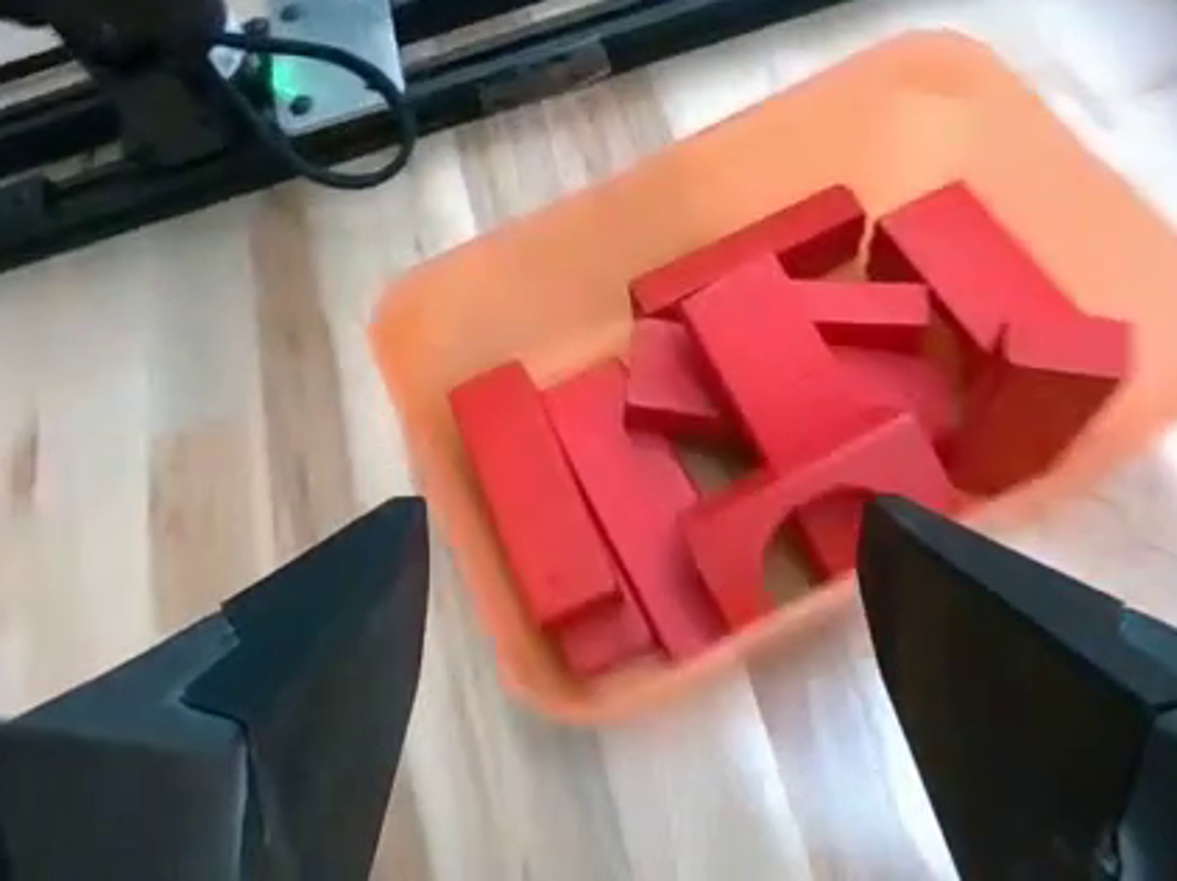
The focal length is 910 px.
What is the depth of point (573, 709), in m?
0.240
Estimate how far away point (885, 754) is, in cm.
22.8
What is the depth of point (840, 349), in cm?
24.6
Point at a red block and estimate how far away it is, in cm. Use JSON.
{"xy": [556, 556], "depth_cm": 23.7}
